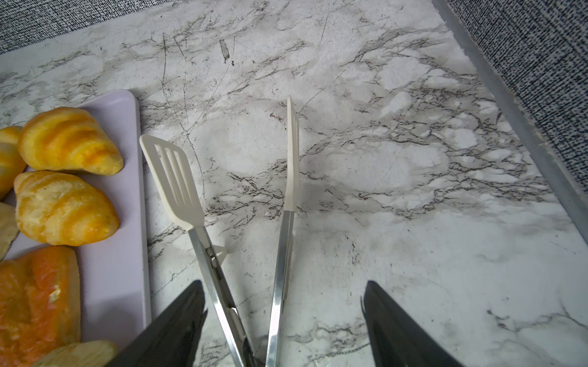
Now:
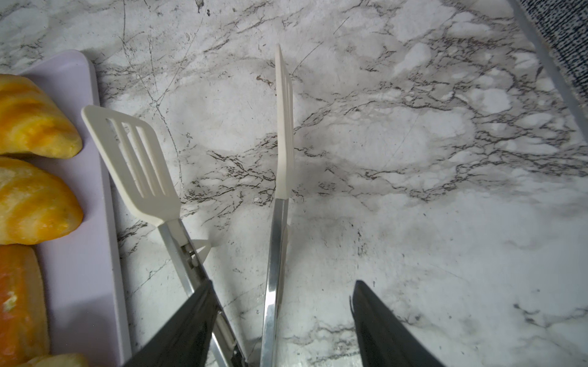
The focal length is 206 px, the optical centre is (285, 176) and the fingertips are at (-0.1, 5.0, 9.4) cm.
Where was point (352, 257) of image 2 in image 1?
[347, 265]
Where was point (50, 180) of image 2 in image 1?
[97, 192]
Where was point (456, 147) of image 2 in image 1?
[433, 175]
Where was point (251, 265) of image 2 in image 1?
[261, 270]
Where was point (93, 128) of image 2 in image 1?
[147, 151]
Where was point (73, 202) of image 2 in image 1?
[113, 211]
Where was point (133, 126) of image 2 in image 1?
[172, 150]
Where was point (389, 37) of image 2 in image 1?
[377, 86]
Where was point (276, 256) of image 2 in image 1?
[284, 260]
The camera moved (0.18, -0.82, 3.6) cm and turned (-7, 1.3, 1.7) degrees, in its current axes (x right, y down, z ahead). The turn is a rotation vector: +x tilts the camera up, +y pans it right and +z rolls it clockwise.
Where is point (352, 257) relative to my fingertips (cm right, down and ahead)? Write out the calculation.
Same point in image 1: (347, 265)
Lens distortion: small
With the camera's turn undone = (347, 265) rotated by (7, -1.3, -1.7) degrees = (342, 234)
Disparity in y = 234 - 257 = -23 px
Pixels from centre = 234 - 176 = 58 px
Depth = (focal length * move down - pixels from centre * move ahead) / disparity = (206 * (-0.82) - 58 * 3.6) / (-23) = (-168.92 - 208.8) / (-23) = -377.72 / (-23) = 16.4 cm
Right of the camera ≈ 5.3 cm
Down from the camera ≈ 6.1 cm
From the fingertips = (right, down, depth) - fingertips = (5.3, 6.1, 16.4) - (-0.1, 5.0, 9.4) = (5.4, 1.1, 7.0) cm
Between the fingers? no
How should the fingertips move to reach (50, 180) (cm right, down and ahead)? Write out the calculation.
Same point in image 1: (97, 192)
Lens distortion: small
With the camera's turn undone = (97, 192) rotated by (7, -1.3, -1.7) degrees = (89, 173)
Disparity in x = 89 - 50 = 39 px
Pixels from centre = 89 - 285 = -196 px
Depth = (focal length * move right - pixels from centre * move ahead) / disparity = (206 * 0.18 - (-196) * 3.6) / 39 = (37.08 - (-705.6)) / 39 = 742.68 / 39 = 19.0 cm
Right of the camera = (x - centre x) * depth / focal length = (50 - 285) * 19.0 / 206 = -21.7 cm
Down from the camera = (y - centre y) * depth / focal length = (180 - 176) * 19.0 / 206 = 0.4 cm
From the fingertips = (right, down, depth) - fingertips = (-21.7, 0.4, 19.0) - (-0.1, 5.0, 9.4) = (-21.6, -4.6, 9.6) cm
Between the fingers? no
